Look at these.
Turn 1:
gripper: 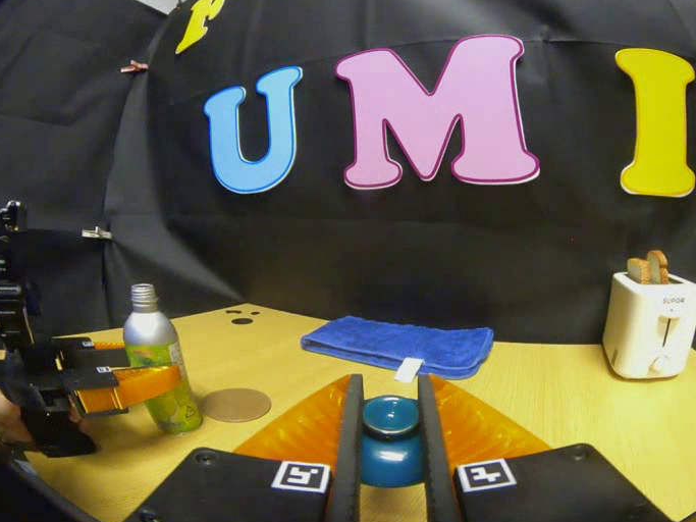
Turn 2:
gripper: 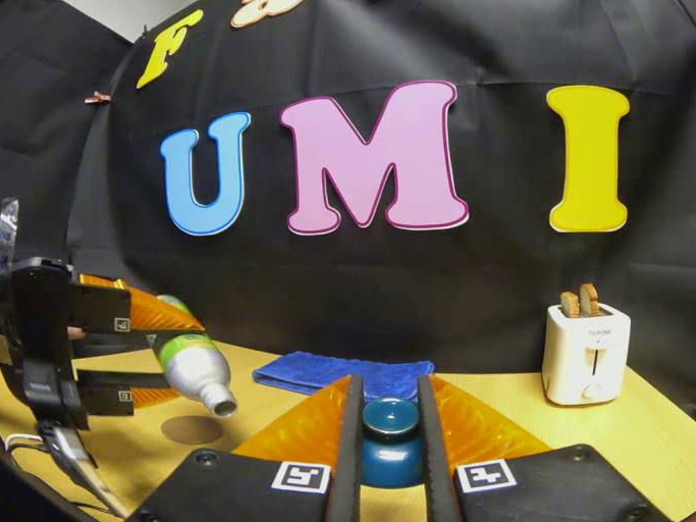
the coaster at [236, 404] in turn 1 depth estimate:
42.4 centimetres
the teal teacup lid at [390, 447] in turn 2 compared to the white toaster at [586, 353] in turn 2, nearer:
the teal teacup lid
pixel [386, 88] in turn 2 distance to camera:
58.7 centimetres
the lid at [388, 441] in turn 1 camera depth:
10.0 centimetres
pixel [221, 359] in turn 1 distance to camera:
59.5 centimetres
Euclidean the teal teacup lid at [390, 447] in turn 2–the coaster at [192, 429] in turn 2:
49.8 centimetres
